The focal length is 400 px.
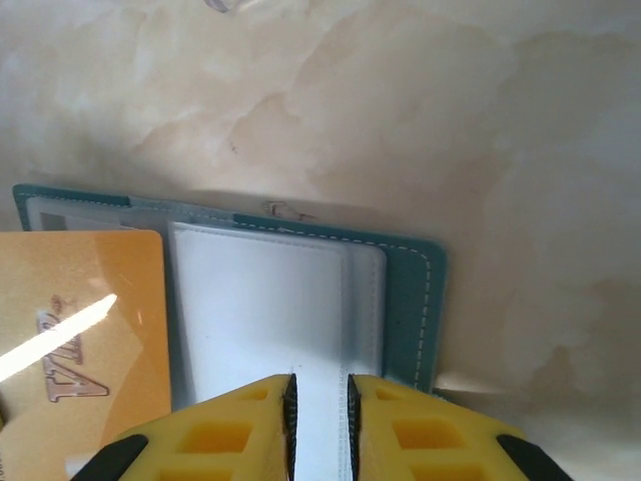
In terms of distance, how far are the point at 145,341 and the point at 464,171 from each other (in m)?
0.099

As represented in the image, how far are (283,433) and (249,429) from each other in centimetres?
1.7

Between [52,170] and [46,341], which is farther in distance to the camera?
[52,170]

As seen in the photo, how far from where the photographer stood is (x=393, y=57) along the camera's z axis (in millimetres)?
84

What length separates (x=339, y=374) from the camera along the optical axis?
4.05 inches

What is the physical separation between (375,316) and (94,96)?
4.44 inches

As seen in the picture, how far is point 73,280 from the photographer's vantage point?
0.354 ft

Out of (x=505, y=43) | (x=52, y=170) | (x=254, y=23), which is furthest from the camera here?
(x=52, y=170)

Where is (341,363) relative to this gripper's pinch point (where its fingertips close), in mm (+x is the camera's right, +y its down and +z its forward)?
(5, -5, 8)

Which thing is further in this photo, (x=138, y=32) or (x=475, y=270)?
(x=138, y=32)

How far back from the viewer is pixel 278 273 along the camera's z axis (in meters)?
0.102

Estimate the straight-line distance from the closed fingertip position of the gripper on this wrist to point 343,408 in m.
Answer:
0.016

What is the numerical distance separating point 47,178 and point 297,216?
11.0 centimetres

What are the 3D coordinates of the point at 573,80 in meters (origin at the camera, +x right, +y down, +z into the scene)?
(0.047, -0.030, 0.072)

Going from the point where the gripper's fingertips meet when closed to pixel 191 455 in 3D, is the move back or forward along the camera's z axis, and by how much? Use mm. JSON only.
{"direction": "back", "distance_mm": 34}

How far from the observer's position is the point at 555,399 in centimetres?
9.0

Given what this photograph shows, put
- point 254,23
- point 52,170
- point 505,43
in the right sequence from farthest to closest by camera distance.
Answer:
point 52,170
point 254,23
point 505,43

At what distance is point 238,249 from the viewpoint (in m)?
0.105

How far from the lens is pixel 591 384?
0.280 ft

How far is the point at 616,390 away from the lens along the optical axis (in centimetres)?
8.3

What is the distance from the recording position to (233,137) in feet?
0.353

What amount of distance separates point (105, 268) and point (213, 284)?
0.030 meters

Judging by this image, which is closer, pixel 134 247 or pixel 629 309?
pixel 629 309

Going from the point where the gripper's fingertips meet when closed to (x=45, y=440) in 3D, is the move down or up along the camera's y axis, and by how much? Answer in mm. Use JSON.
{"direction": "down", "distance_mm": 23}

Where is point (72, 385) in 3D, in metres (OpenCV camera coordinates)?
(-0.073, 0.041, 0.114)

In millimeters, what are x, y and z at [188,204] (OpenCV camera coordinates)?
(-41, -12, 121)

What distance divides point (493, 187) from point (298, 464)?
0.318ft
